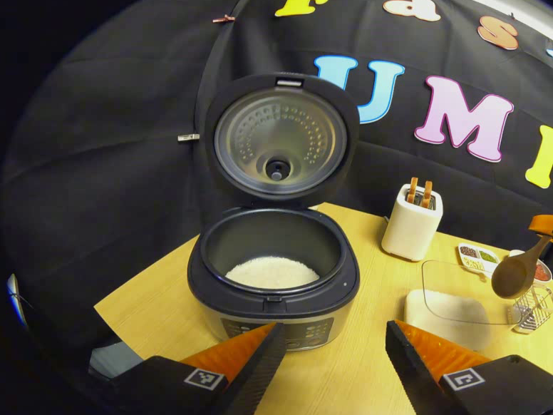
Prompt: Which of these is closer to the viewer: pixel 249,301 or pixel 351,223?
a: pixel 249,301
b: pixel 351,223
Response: a

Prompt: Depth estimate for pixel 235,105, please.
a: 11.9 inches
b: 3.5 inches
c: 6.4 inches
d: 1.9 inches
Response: a

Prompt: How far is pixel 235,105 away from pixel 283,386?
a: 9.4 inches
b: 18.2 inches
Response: b

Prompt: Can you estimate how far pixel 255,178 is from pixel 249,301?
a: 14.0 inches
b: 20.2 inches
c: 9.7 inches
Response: c

